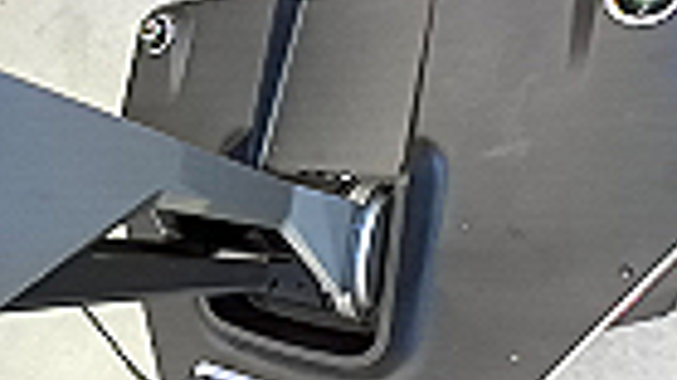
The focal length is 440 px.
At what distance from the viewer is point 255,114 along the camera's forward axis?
522mm

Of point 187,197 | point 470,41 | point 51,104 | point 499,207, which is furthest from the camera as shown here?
point 470,41

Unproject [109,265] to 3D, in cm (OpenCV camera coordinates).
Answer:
(-10.5, 3.5, 19.6)

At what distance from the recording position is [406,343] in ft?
1.283

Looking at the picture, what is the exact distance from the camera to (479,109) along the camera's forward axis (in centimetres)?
41.3

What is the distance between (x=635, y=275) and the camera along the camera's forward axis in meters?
0.346

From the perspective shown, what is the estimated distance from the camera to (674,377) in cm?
56.6

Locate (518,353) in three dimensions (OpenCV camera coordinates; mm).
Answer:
(147, 134, 364)

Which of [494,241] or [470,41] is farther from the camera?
[470,41]

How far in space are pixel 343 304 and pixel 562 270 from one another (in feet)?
0.590

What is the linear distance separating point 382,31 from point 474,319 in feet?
1.092

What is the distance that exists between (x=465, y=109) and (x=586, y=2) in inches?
5.20

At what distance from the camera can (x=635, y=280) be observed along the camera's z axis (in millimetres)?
345

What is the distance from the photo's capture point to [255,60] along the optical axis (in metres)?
0.530

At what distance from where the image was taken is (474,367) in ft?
1.222

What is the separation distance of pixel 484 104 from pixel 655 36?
0.136 m

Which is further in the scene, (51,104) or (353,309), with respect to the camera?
(353,309)

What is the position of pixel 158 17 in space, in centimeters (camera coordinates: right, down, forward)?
(-23.8, -22.8, 57.5)

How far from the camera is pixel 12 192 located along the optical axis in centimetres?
13.5

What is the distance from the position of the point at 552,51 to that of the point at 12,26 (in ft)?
4.387

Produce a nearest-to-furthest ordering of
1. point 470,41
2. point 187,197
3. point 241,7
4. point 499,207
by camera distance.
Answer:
point 187,197
point 499,207
point 470,41
point 241,7

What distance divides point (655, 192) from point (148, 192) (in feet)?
1.207

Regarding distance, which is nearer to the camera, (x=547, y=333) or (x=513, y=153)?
(x=547, y=333)
